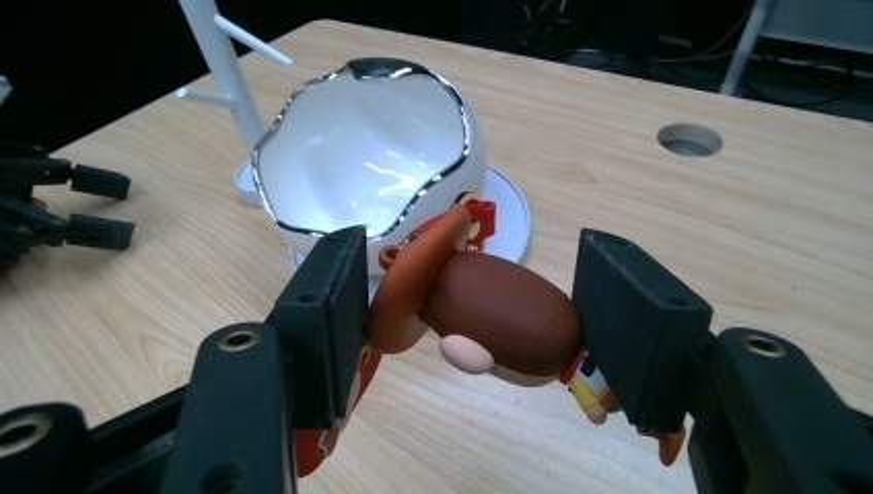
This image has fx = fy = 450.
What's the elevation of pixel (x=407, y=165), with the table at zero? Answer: 4.6 cm
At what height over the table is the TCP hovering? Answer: 14.2 cm
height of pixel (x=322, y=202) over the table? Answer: 4.7 cm
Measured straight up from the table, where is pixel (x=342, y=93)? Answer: 9.3 cm
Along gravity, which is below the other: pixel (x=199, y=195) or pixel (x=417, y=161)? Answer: pixel (x=199, y=195)
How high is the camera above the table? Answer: 22.9 cm
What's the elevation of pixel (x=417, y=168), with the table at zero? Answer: 4.4 cm
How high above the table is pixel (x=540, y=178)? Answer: 0.0 cm
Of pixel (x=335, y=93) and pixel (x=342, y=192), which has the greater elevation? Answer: pixel (x=335, y=93)
